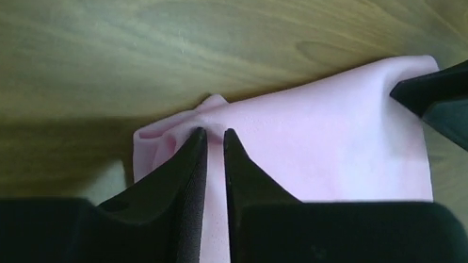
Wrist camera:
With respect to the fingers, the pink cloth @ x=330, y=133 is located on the right.
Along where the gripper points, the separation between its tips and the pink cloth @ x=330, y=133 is 1.6 inches.
